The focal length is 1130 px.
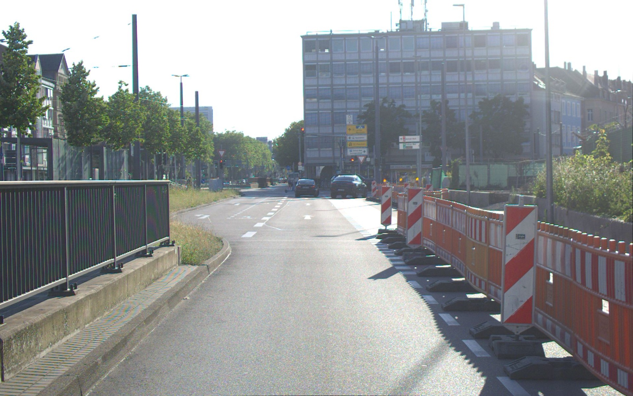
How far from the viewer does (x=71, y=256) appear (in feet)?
33.0

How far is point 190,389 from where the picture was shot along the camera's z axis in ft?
26.8

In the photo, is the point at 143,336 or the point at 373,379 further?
the point at 143,336

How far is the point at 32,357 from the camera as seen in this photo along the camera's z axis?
8.00m

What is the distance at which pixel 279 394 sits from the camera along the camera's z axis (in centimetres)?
798

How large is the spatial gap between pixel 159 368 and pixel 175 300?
12.1 ft

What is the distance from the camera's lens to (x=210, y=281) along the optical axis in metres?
16.3

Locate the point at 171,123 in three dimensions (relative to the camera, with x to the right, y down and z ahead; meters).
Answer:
(-7.84, -3.84, 61.93)

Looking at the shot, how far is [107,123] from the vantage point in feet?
139

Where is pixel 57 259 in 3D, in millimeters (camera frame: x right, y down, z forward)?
(-2183, 555, 9592)

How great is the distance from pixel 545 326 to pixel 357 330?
2.23 metres

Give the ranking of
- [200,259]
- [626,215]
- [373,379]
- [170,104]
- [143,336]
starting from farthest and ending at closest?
[170,104] > [626,215] > [200,259] > [143,336] > [373,379]

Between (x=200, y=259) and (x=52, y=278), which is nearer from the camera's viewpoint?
(x=52, y=278)

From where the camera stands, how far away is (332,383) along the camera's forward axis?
8553 millimetres

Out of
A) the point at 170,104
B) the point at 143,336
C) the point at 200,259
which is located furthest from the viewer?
the point at 170,104

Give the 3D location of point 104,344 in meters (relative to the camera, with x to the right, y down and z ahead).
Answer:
(-1.74, 1.24, 9.36)

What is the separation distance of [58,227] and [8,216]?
1632 millimetres

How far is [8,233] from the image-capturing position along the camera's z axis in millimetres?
8125

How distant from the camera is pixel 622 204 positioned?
792 inches

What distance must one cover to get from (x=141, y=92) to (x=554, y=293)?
43723mm

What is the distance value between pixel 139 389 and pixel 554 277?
3868mm

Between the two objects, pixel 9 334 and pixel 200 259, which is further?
pixel 200 259

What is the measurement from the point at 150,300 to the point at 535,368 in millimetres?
5236
